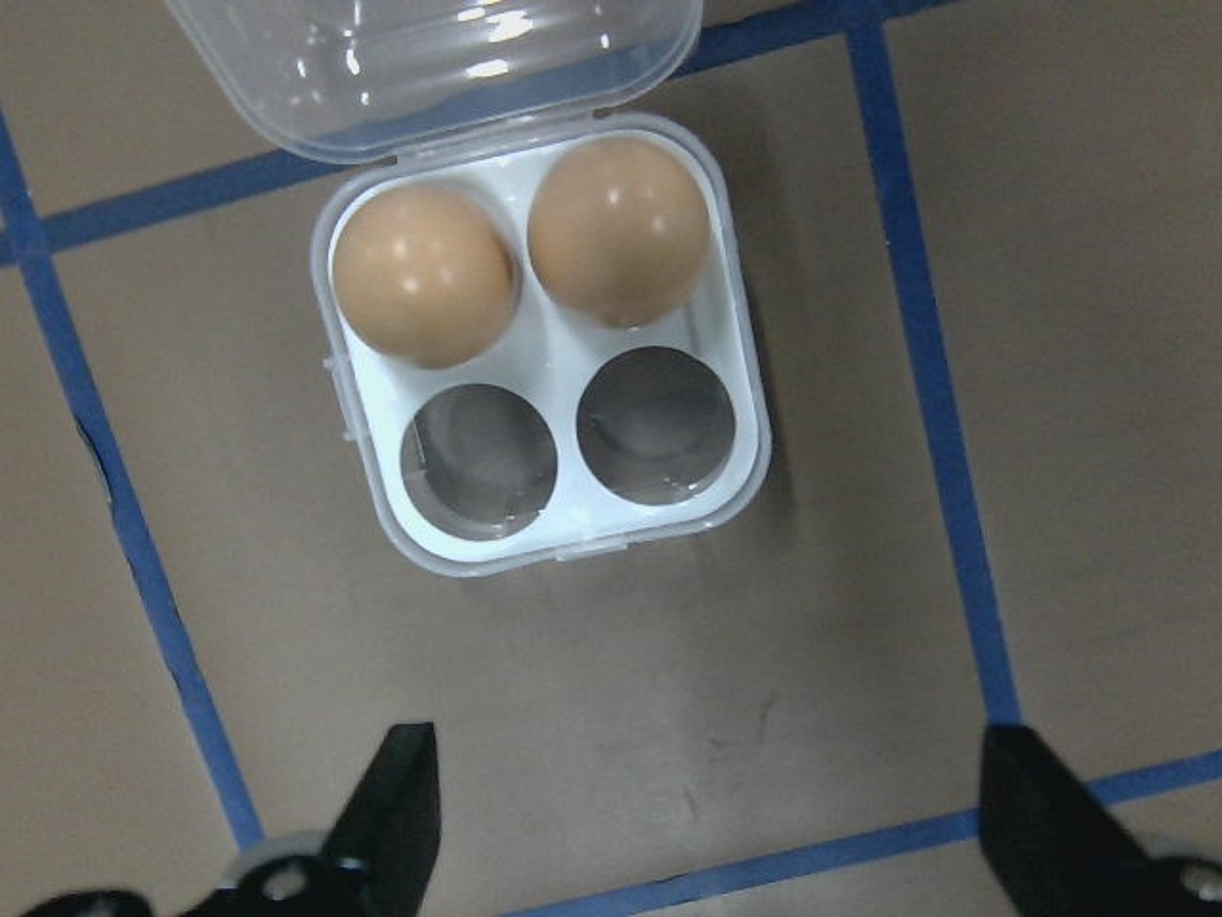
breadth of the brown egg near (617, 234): 40 millimeters
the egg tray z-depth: 232 millimeters
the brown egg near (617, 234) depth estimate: 190 millimeters
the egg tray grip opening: 104 millimeters
